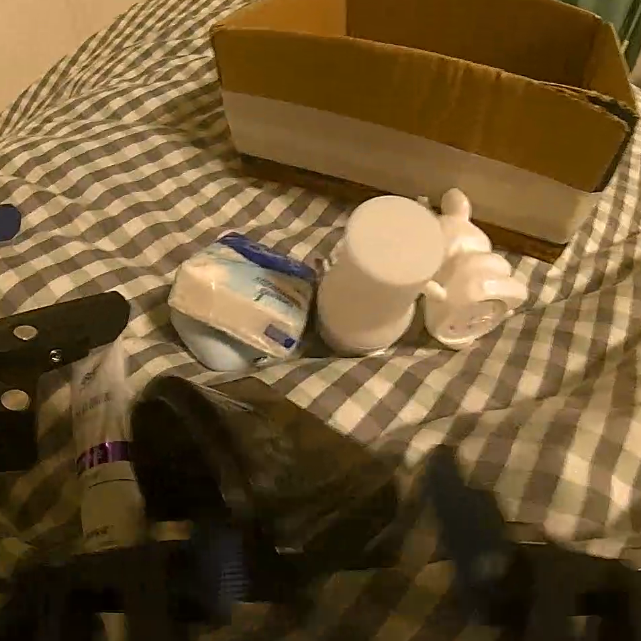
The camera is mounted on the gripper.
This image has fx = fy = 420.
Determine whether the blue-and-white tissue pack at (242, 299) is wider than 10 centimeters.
Nope
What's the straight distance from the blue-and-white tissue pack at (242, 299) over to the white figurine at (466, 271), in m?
About 0.097 meters, straight-line.
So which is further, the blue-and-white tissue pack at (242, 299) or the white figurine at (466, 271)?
The white figurine, it's more distant.
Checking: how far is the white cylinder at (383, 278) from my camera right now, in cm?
Close to 12.5 centimeters.
